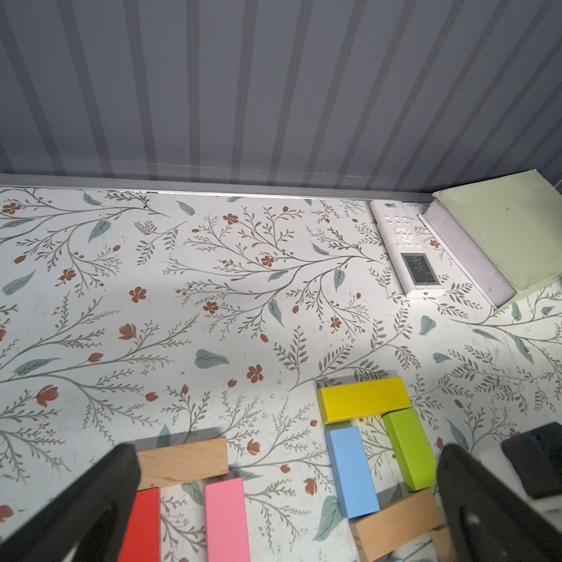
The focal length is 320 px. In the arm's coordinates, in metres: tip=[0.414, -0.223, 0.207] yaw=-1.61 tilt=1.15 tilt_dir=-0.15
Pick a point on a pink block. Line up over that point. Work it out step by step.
Pink block: pixel (225, 502)
Spot straight below the gripper: (229, 509)
Offset right in the image: about -0.002 m
Offset up in the image: about 0.004 m
Image right, in the arm's axes = (cos(yaw), sin(yaw)) = (cos(-1.61), sin(-1.61)) = (-0.039, -0.999)
Image up, in the arm's axes = (-sin(yaw), cos(yaw)) = (0.999, -0.039)
Move = offset right * image right + offset up * image up = -0.002 * (-0.039, -0.999) + 0.004 * (0.999, -0.039) = (0.004, 0.002) m
Target = tip + move = (0.414, -0.223) + (0.004, 0.002) = (0.418, -0.221) m
Length of the move = sqrt(0.004^2 + 0.002^2) = 0.004 m
Lined up to begin with (within 0.02 m)? 0.004 < 0.02, so yes
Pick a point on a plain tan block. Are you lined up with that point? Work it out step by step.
Plain tan block: pixel (179, 465)
Spot straight below the gripper: (229, 509)
Offset right in the image: about -0.040 m
Offset up in the image: about 0.025 m
Image right, in the arm's axes = (cos(yaw), sin(yaw)) = (cos(-1.61), sin(-1.61)) = (-0.039, -0.999)
Image up, in the arm's axes = (-sin(yaw), cos(yaw)) = (0.999, -0.039)
Move = offset right * image right + offset up * image up = -0.040 * (-0.039, -0.999) + 0.025 * (0.999, -0.039) = (0.027, 0.039) m
Target = tip + move = (0.414, -0.223) + (0.027, 0.039) = (0.441, -0.184) m
Length of the move = sqrt(0.027^2 + 0.039^2) = 0.047 m
Lined up (within 0.02 m)? 0.047 >= 0.02, so no
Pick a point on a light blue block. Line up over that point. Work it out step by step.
Light blue block: pixel (357, 494)
Spot straight below the gripper: (229, 509)
Offset right in the image: about 0.102 m
Offset up in the image: about 0.010 m
Image right, in the arm's axes = (cos(yaw), sin(yaw)) = (cos(-1.61), sin(-1.61)) = (-0.039, -0.999)
Image up, in the arm's axes = (-sin(yaw), cos(yaw)) = (0.999, -0.039)
Move = offset right * image right + offset up * image up = 0.102 * (-0.039, -0.999) + 0.010 * (0.999, -0.039) = (0.006, -0.102) m
Target = tip + move = (0.414, -0.223) + (0.006, -0.102) = (0.420, -0.325) m
Length of the move = sqrt(0.006^2 + (-0.102)^2) = 0.102 m
Lined up to begin with (within 0.02 m)? 0.102 >= 0.02, so no
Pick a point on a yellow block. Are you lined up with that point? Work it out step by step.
Yellow block: pixel (375, 396)
Spot straight below the gripper: (229, 509)
Offset right in the image: about 0.131 m
Offset up in the image: about 0.086 m
Image right, in the arm's axes = (cos(yaw), sin(yaw)) = (cos(-1.61), sin(-1.61)) = (-0.039, -0.999)
Image up, in the arm's axes = (-sin(yaw), cos(yaw)) = (0.999, -0.039)
Move = offset right * image right + offset up * image up = 0.131 * (-0.039, -0.999) + 0.086 * (0.999, -0.039) = (0.081, -0.134) m
Target = tip + move = (0.414, -0.223) + (0.081, -0.134) = (0.495, -0.357) m
Length of the move = sqrt(0.081^2 + (-0.134)^2) = 0.157 m
Lined up (within 0.02 m)? 0.157 >= 0.02, so no
